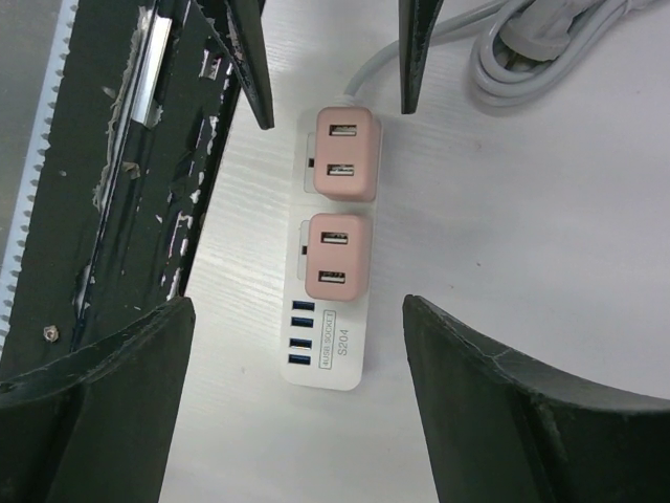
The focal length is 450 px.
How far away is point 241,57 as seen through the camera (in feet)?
0.581

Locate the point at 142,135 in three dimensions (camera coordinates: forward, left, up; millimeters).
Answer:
(289, 127, 76)

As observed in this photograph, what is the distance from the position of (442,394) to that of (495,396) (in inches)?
1.22

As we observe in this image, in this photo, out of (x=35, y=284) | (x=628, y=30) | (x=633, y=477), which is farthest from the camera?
(x=35, y=284)

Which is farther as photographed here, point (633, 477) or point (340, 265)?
point (340, 265)

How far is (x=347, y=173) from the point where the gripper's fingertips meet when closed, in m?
0.081

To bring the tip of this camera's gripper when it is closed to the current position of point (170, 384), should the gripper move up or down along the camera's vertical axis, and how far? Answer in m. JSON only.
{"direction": "down", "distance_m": 0.019}

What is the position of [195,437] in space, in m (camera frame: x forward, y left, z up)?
(0.297, 0.094, -0.125)

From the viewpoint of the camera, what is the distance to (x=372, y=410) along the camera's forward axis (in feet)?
0.944

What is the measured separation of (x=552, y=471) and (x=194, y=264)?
260 mm

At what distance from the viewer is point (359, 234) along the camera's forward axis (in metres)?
0.207

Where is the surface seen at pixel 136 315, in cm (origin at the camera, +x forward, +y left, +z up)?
(29.4, 13.4, -4.3)

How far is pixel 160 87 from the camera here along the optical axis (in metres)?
0.287

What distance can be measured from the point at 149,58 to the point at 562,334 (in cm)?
31.0

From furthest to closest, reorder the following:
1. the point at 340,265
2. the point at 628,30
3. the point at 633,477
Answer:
1. the point at 628,30
2. the point at 340,265
3. the point at 633,477

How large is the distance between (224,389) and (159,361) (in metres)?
0.196

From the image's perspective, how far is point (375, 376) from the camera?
0.287m

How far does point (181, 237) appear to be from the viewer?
0.952 ft

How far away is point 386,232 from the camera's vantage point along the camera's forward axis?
0.927 ft

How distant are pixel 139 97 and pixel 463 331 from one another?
26.6 centimetres

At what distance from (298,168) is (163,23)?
13.7cm

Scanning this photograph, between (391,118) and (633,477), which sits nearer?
(633,477)

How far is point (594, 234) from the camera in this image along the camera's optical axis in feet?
0.900

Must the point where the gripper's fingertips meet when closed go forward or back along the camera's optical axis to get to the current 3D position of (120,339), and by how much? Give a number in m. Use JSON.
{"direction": "back", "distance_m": 0.048}

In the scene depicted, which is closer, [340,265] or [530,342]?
[340,265]

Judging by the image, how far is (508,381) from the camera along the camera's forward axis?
0.081 metres

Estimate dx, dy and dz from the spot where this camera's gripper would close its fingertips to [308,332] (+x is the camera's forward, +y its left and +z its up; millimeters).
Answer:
(108, 2, -29)
